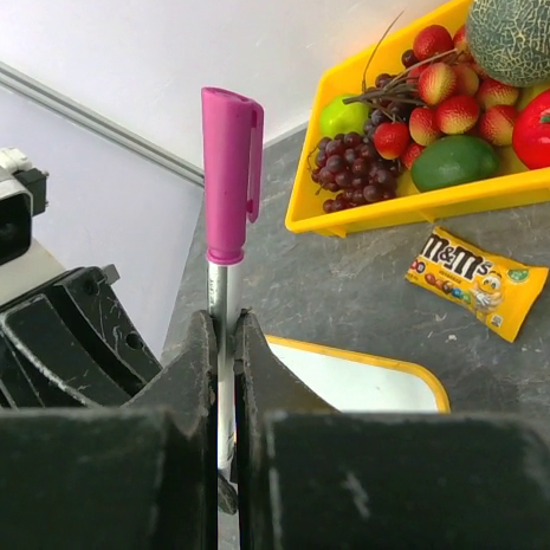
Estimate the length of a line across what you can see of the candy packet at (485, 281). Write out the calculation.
Actual size: about 11.5 cm
Edges: (423, 248), (531, 306)
Apparent size = sqrt((531 - 423)^2 + (306 - 248)^2) = 123 px
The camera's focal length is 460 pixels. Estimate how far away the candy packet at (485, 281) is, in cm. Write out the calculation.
Distance from the camera = focal length * actual size / apparent size = 460 * 11.5 / 123 = 43.0 cm
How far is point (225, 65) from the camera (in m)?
0.709
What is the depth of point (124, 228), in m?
0.972
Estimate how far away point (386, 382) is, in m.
0.307
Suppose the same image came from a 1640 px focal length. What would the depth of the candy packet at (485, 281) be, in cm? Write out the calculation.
Distance from the camera = focal length * actual size / apparent size = 1640 * 11.5 / 123 = 153.3 cm
